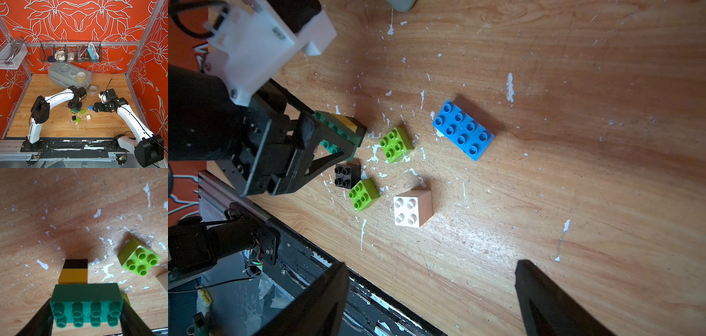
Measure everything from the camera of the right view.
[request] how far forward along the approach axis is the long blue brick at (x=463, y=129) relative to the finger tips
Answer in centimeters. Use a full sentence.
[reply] The gripper's remaining advance to be level with the long blue brick at (x=463, y=129) is 13.1 centimetres.
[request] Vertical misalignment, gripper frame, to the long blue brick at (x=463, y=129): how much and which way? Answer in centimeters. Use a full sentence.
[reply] The TCP, moving up or down in the tool frame to center on the long blue brick at (x=463, y=129), needs to go 2.9 centimetres up.
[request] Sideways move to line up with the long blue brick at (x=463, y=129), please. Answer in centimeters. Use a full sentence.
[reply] Seen from the wrist camera, the long blue brick at (x=463, y=129) is offset from the fingertips by 3.3 centimetres to the right.
